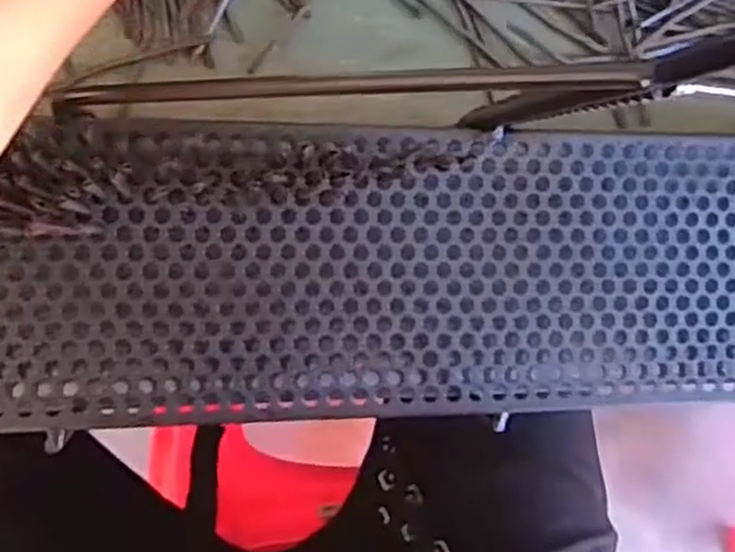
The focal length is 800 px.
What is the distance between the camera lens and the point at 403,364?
1.320ft

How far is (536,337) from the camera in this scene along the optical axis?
16.25 inches

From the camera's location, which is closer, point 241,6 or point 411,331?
point 411,331

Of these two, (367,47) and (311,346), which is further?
(367,47)

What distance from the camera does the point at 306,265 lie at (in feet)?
1.273

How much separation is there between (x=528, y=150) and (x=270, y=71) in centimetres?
15.6

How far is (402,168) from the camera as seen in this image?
15.45 inches

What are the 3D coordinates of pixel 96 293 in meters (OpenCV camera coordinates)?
(-0.124, 0.007, 0.372)

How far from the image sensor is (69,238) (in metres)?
0.368

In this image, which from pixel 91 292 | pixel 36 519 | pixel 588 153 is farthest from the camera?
pixel 36 519

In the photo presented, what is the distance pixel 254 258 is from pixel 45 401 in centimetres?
11.4

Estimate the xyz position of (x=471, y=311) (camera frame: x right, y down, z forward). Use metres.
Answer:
(0.052, 0.017, 0.406)

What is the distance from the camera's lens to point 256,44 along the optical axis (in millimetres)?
448

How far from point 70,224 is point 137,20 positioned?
0.445ft

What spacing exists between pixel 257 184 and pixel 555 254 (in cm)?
15.5

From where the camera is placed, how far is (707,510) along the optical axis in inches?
48.54

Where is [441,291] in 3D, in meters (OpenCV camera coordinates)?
(0.037, 0.006, 0.403)

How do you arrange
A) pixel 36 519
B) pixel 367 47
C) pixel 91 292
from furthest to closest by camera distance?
pixel 36 519
pixel 367 47
pixel 91 292

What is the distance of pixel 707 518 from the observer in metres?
1.243

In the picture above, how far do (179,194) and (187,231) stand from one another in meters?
0.018

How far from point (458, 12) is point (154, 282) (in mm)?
238

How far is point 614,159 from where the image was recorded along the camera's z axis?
41.3 centimetres

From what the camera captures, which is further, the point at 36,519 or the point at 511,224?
the point at 36,519
